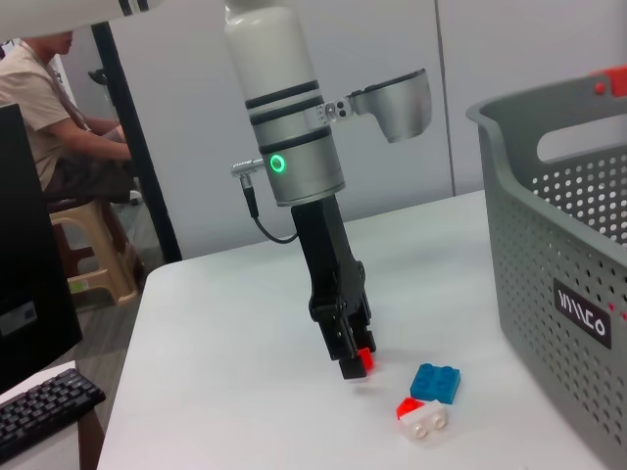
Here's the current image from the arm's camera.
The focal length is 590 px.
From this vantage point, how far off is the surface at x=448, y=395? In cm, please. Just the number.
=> 44.1
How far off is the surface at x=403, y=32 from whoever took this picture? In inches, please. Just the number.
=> 28.7
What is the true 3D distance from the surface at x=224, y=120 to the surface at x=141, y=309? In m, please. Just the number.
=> 0.260
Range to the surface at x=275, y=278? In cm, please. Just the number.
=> 68.6
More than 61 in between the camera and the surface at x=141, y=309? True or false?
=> False
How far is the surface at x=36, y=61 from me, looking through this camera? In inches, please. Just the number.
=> 78.9
